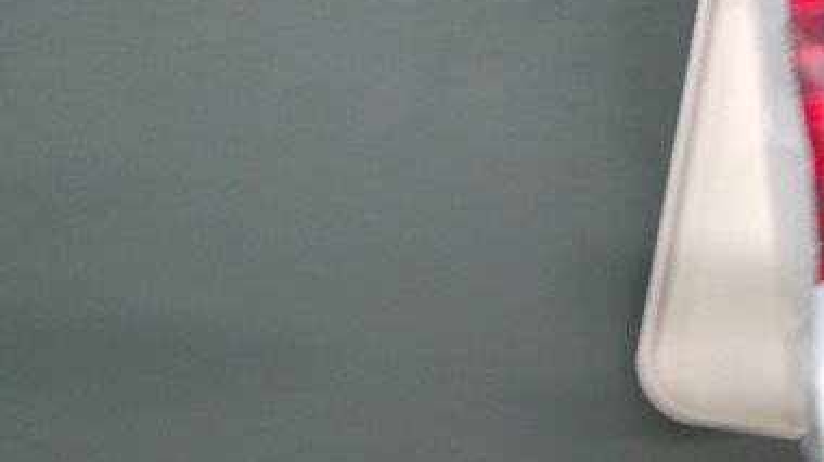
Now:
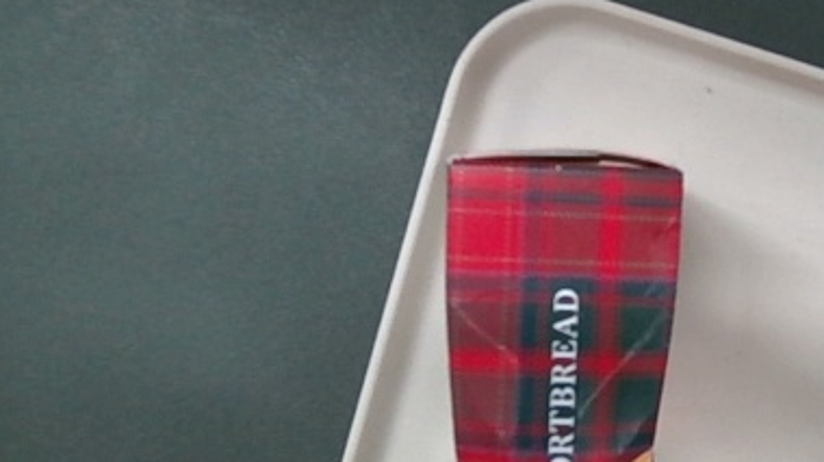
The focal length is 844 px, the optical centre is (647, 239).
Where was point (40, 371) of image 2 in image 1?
[493, 138]
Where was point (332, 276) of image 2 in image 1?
[650, 64]
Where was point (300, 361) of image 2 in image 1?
[636, 117]
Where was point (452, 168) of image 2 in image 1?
out of view
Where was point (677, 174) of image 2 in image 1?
out of view
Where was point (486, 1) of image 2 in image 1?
out of view
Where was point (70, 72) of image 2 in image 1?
out of view
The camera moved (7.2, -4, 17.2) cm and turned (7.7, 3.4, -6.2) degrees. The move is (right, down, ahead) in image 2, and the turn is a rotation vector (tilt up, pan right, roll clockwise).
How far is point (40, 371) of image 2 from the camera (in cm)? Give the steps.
Match in image 1: (493, 138)
Lens distortion: small
With the camera's turn undone = (493, 138) rotated by (-7.7, -3.4, 6.2) degrees = (448, 232)
Parallax in x = 448 - 40 = 408 px
Pixels from centre = 448 - 647 = -199 px
Depth = (focal length · move right - pixels from centre · move ahead) / parallax = (844 · 7.2 - (-199) · 17.2) / 408 = (6076.8 - (-3422.8)) / 408 = 9499.6 / 408 = 23.3 cm
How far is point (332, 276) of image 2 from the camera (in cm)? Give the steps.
Match in image 1: (650, 64)
Lens distortion: small
With the camera's turn undone = (650, 64) rotated by (-7.7, -3.4, 6.2) degrees = (613, 178)
Parallax in x = 613 - 332 = 281 px
Pixels from centre = 613 - 647 = -34 px
Depth = (focal length · move right - pixels from centre · move ahead) / parallax = (844 · 7.2 - (-34) · 17.2) / 281 = (6076.8 - (-584.8)) / 281 = 6661.6 / 281 = 23.7 cm
